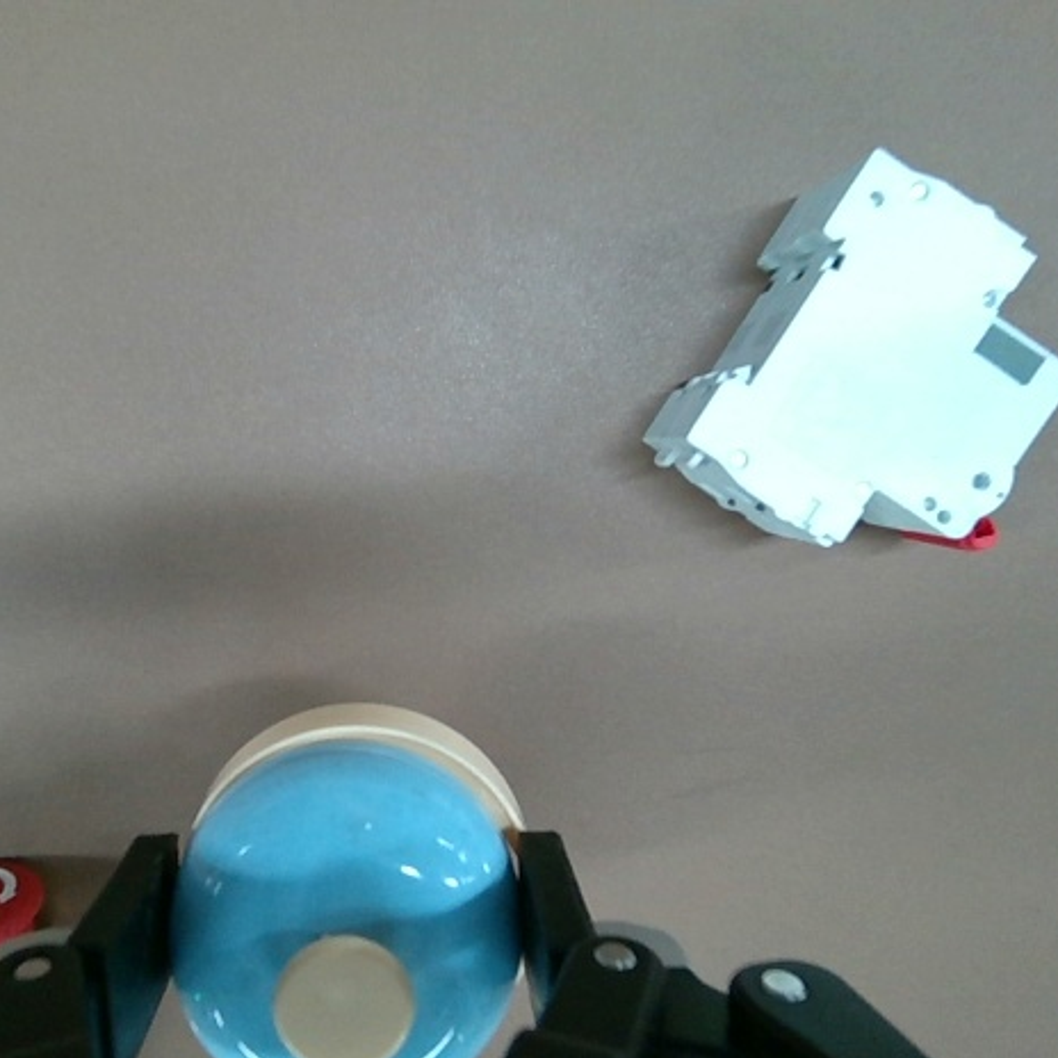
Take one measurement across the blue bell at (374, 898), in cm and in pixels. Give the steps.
Actual size ≈ 5.3 cm
Opposite edges: (176, 898), (518, 898)
Apparent size = 518 - 176 = 342 px
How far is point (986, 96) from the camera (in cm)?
21.4
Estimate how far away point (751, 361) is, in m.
0.195
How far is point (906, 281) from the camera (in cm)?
18.6
